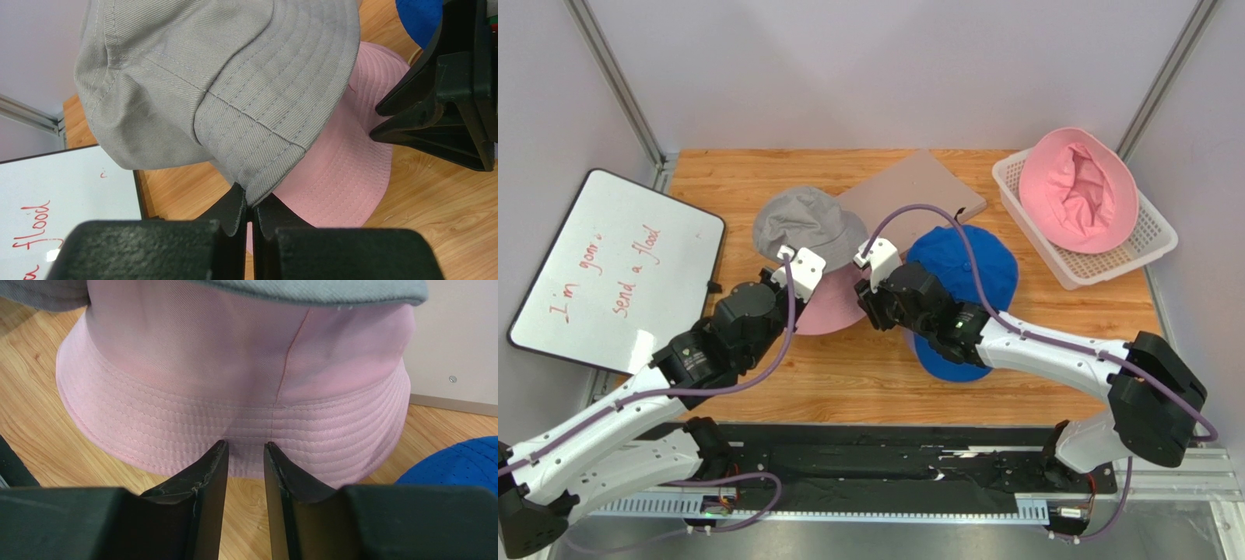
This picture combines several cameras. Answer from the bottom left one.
**Question:** What is the lateral distance, with direction, from the gripper tips to the blue hat at [461, 463]? [cm]
**Answer:** Right: 9.6 cm.

**Question:** How big is the sideways gap from the hand to the pale pink bucket hat at [234, 367], and which way? [cm]
**Answer:** Left: 0.5 cm.

**Question:** The pale pink bucket hat at [234, 367]: how far in front of the fingers, along the direction the hand points? [cm]
**Answer:** Around 1.4 cm.

